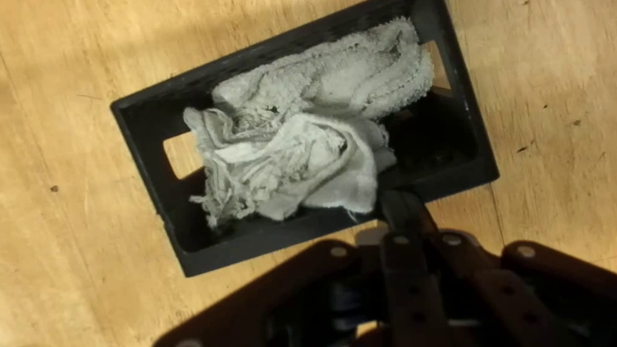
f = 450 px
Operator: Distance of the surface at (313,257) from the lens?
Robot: Estimated at 11.7 cm.
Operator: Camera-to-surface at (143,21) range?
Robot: It's roughly 30.5 cm from the lens.
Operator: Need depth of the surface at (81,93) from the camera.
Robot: Close to 32.2 cm.
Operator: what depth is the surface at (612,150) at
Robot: 28.6 cm from the camera.
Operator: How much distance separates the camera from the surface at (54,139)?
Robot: Around 33.4 cm.
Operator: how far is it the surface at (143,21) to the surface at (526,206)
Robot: Close to 28.9 cm.
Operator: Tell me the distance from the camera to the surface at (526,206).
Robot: 30.2 cm from the camera.
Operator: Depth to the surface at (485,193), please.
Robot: Somewhere near 30.3 cm.
